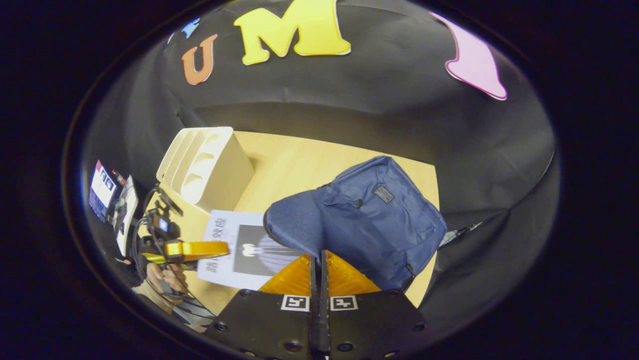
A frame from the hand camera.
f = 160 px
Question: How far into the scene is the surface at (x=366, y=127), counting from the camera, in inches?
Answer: 15.0 inches

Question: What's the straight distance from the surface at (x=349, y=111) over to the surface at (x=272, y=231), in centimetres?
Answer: 36.4 centimetres

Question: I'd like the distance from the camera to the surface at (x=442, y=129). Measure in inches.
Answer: 10.4 inches

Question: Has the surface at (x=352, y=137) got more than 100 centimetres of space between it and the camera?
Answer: No

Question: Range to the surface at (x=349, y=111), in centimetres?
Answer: 35.8 centimetres

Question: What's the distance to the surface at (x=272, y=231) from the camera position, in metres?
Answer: 0.164 metres

